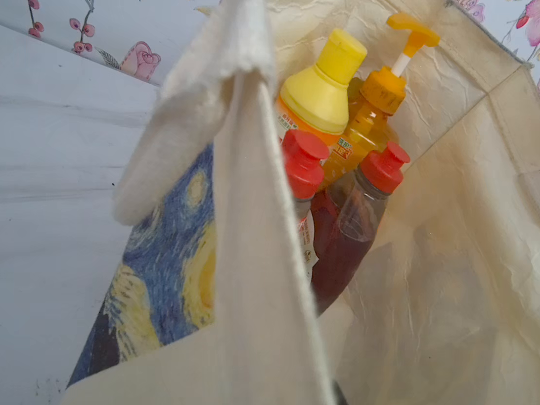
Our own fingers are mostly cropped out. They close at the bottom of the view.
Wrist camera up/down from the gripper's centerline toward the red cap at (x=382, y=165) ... Up.
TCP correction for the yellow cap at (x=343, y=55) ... Right by 3 centimeters, then up by 8 centimeters.
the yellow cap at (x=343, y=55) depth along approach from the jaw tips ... 16 centimeters.
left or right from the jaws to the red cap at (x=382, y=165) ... Right.
